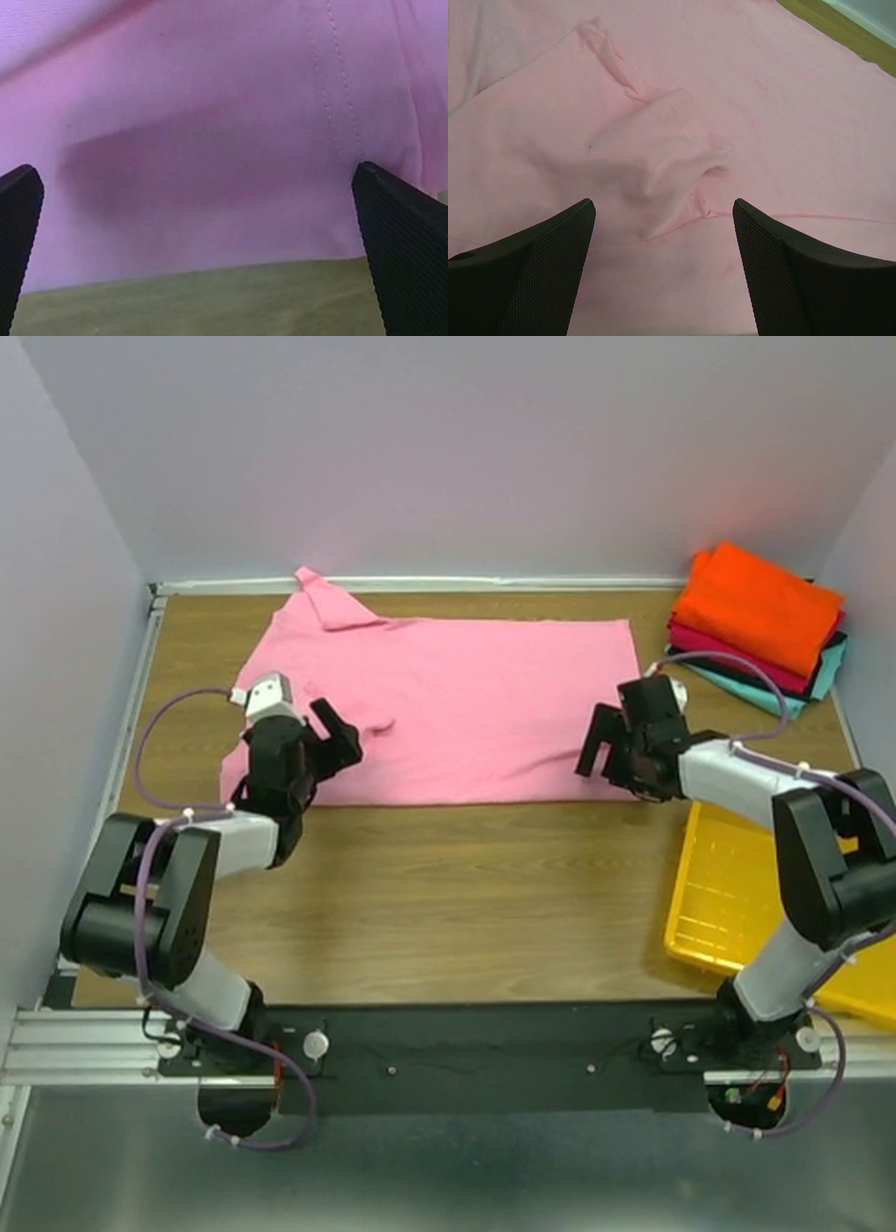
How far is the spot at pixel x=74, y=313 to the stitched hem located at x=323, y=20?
5 inches
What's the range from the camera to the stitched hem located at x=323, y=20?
5 inches
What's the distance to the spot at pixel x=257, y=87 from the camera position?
6 inches
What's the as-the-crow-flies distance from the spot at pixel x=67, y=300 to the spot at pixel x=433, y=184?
5 inches
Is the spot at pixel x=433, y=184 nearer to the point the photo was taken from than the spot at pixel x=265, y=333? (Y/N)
Y
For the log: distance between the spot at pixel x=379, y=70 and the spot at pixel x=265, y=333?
4 inches
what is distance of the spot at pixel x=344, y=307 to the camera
7 inches
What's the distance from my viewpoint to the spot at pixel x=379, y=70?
6 inches
